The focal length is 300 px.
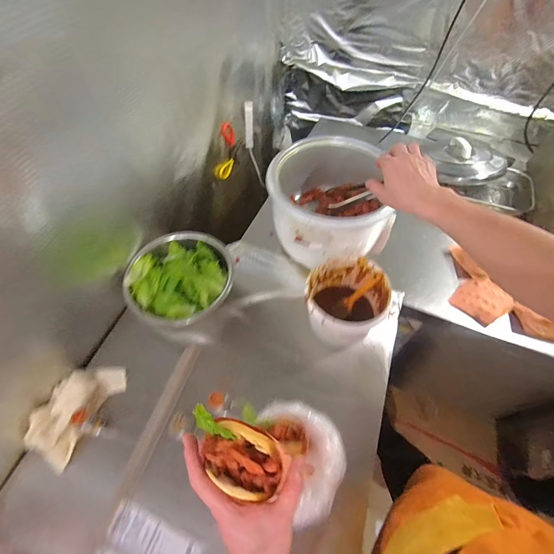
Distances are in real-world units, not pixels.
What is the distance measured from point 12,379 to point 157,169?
576 millimetres

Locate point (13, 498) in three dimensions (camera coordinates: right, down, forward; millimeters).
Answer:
(-479, 402, 549)

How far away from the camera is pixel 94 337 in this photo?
2.470 feet

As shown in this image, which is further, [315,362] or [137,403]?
[315,362]

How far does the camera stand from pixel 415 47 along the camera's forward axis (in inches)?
43.67

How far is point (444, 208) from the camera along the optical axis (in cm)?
43.3

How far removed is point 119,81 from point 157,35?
0.457 feet

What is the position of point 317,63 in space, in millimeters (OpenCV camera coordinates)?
(172, -895, 1271)

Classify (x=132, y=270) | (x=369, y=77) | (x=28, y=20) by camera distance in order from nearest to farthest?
(x=28, y=20)
(x=132, y=270)
(x=369, y=77)

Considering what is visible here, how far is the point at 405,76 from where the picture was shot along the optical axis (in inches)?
46.78

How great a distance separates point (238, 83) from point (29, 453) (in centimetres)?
118.7

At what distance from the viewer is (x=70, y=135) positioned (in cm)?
60.2

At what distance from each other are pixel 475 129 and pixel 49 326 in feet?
5.205

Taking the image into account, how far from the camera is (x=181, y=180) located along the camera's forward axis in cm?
90.0

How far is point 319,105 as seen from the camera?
1.410 m

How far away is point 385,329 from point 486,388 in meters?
0.856

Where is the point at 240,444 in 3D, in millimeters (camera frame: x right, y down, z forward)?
(-39, 179, 324)

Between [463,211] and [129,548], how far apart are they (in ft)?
2.635

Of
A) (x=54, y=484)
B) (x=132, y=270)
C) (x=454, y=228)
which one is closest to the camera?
(x=454, y=228)

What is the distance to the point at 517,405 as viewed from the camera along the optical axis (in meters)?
1.225

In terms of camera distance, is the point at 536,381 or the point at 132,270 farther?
the point at 536,381

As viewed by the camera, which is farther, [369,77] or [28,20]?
[369,77]

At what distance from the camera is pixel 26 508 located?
21.58 inches
